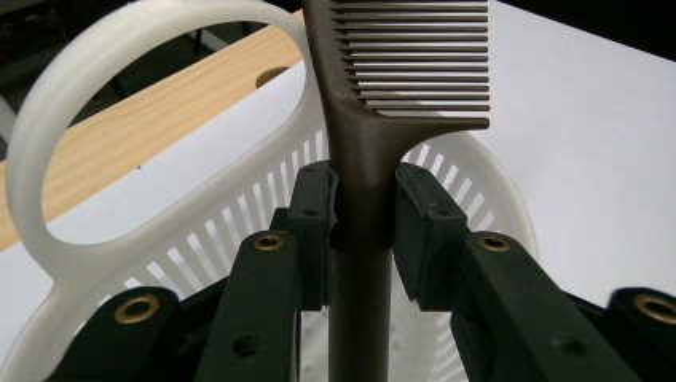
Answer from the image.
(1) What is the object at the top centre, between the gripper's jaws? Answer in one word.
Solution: Comb
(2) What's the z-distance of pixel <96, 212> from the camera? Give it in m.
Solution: 0.204
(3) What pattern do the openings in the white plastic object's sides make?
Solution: Rows of narrow slots
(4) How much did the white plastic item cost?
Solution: Can't tell from the photo
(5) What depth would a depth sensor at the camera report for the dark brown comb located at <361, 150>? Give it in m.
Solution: 0.098
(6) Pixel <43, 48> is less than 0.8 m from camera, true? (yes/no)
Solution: no
